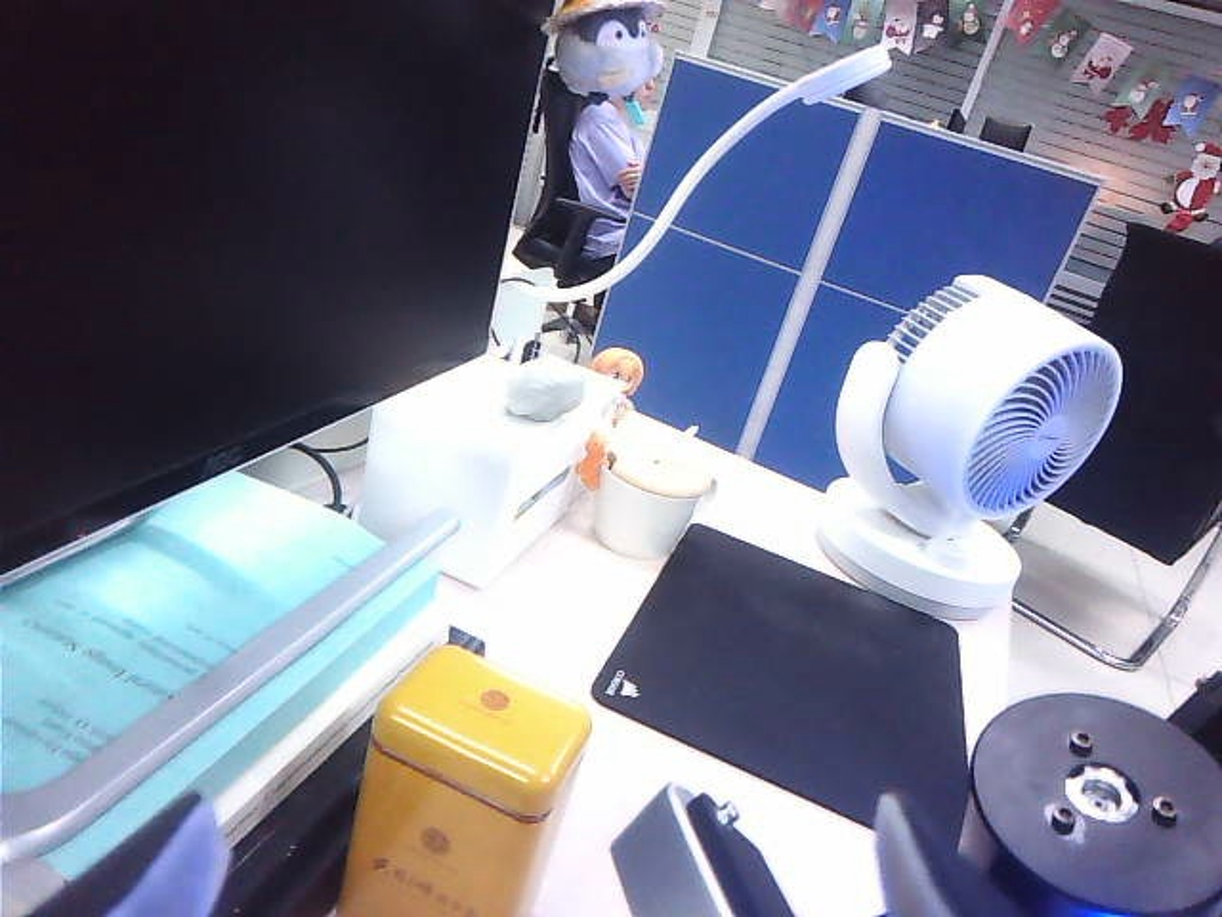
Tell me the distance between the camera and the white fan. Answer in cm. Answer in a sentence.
In camera coordinates, the white fan has a depth of 74.3 centimeters.
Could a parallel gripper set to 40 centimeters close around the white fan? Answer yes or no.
yes
